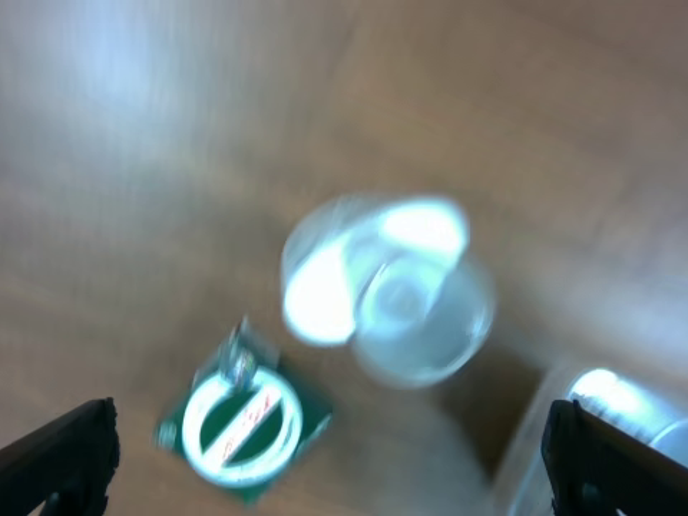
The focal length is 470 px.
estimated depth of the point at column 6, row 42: 202 millimeters
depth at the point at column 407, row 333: 248 millimeters
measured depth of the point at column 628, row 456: 70 millimeters
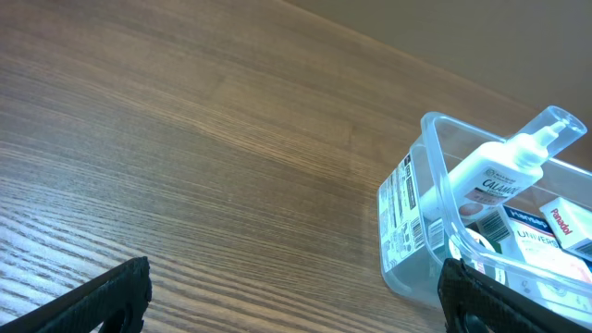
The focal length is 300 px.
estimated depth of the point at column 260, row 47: 412 millimeters
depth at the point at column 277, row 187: 274 millimeters
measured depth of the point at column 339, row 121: 366 millimeters
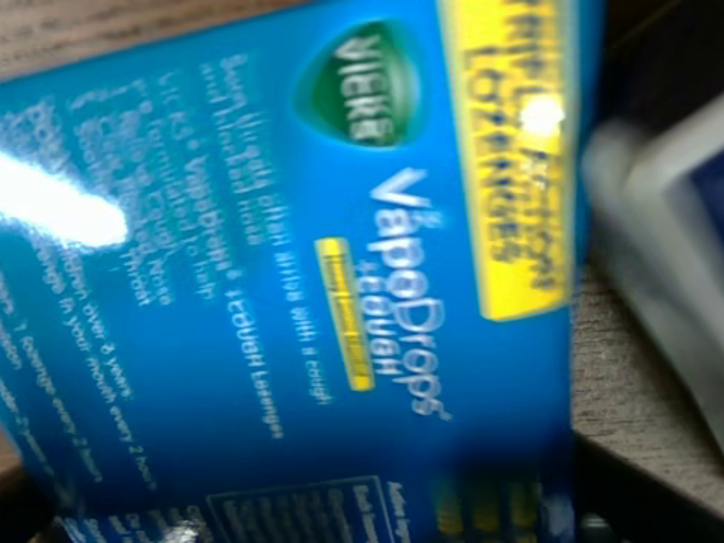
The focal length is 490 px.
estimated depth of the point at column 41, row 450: 66 millimeters
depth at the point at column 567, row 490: 69 millimeters
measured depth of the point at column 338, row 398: 62 millimeters
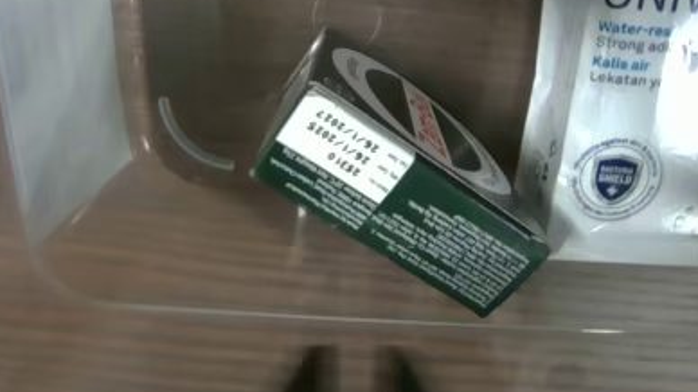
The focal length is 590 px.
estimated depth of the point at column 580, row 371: 225 millimeters
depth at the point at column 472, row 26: 173 millimeters
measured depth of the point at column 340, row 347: 222 millimeters
